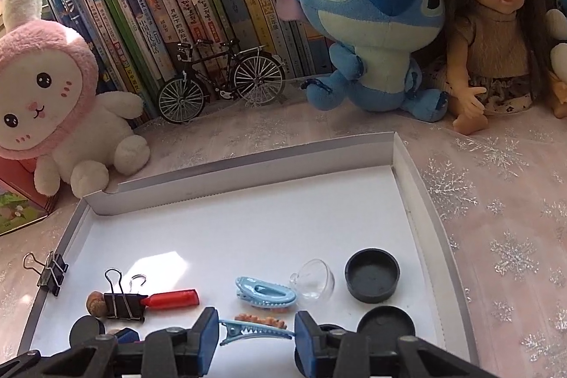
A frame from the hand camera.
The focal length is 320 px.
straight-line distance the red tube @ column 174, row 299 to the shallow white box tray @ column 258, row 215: 9 centimeters
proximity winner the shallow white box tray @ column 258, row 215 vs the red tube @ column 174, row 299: the red tube
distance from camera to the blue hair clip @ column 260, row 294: 19 centimeters
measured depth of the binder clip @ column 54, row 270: 24 centimeters
